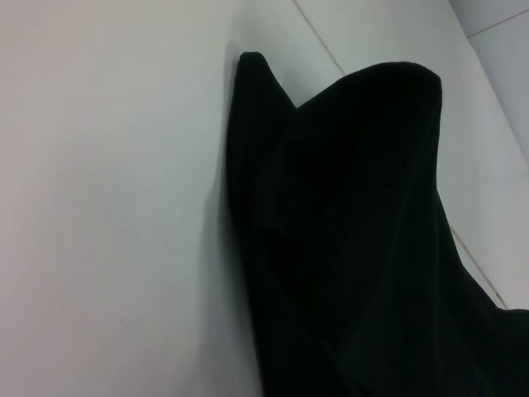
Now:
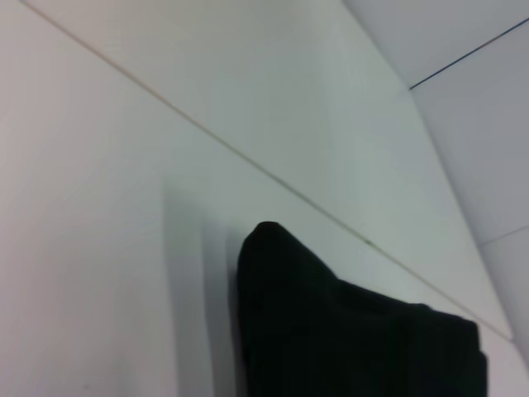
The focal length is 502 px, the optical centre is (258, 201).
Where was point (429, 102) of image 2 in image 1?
out of view
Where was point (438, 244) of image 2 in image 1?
out of view
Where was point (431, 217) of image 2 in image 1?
out of view
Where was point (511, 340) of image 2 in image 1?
out of view
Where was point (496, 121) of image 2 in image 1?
out of view
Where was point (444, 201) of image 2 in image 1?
out of view
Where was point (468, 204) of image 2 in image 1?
out of view
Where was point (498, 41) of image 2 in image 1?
out of view
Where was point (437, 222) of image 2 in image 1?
out of view
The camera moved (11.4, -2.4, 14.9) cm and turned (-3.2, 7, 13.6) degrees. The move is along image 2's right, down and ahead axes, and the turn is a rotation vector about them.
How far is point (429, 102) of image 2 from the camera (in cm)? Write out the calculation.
Same point in image 1: out of view, so can't triangulate
Depth by eye ≈ 100.8 cm
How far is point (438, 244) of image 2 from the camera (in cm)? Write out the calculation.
Same point in image 1: out of view, so can't triangulate
Depth by eye ≈ 66.8 cm
